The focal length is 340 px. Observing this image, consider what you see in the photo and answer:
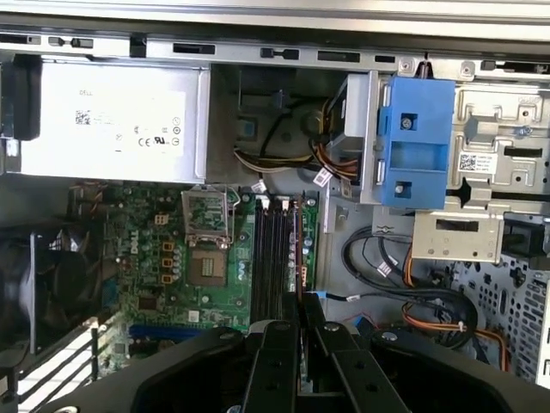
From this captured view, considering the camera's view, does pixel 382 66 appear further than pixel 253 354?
Yes

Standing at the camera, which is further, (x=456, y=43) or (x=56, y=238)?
(x=56, y=238)

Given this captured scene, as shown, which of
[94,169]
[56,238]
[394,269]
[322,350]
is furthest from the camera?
[394,269]

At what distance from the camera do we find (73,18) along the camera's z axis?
0.21 m

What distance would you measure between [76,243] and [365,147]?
0.25 metres

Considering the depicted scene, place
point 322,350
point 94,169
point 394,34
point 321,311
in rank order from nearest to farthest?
point 322,350
point 321,311
point 394,34
point 94,169

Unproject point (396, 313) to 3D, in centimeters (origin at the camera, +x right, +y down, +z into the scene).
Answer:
(13.9, 11.8, 38.9)

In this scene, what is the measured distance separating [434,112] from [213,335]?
0.19 m

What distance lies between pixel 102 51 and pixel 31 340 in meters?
0.21

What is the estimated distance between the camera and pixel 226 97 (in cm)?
28.5

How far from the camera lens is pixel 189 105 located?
8.96 inches

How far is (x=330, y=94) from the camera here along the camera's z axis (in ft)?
1.06

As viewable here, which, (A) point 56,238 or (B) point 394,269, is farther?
(B) point 394,269

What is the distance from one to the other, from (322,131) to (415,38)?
137 mm

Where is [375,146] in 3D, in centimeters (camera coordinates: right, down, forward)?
(6.7, -4.2, 22.5)

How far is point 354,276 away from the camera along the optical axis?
384 millimetres

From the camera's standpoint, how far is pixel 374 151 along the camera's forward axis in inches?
8.88

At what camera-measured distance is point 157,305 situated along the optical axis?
0.39 metres

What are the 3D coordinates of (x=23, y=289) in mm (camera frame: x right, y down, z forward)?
(-182, 57, 243)

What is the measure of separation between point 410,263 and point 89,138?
11.65 inches

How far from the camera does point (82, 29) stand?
212mm

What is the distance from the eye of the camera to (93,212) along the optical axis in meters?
0.34

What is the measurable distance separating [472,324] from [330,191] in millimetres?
186
